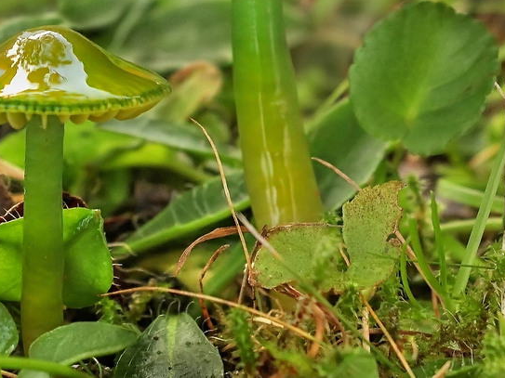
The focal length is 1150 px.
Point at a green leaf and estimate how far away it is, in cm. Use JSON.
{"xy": [422, 76], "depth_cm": 12.1}
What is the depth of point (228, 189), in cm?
12.1
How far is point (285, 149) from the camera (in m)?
0.117
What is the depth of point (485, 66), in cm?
11.9
